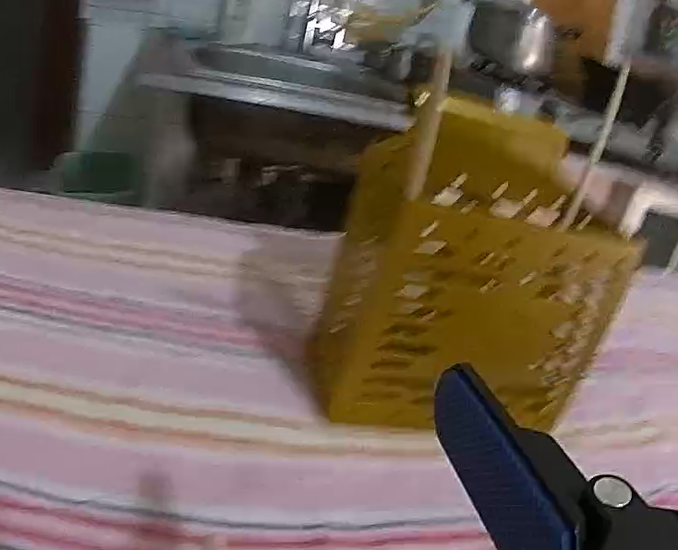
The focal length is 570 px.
[request] Kindly provide the distance between the point at (623,177) and the point at (131,292). Answer in metres.
[reply] 1.28
[request] Kindly provide the distance between the point at (479,67) and the point at (123,455). Answer in metres.
[reply] 1.29
[request] Kindly provide the distance between the point at (261,145) and the point at (18,186). Answer in metres.
[reply] 0.88
[request] Please tell me the depth of the point at (18,186) as seen from the camera. Answer in metres.
[reply] 1.47
[request] Compute the depth of the point at (123,455) in camera coordinates. Answer in metres.
[reply] 0.23
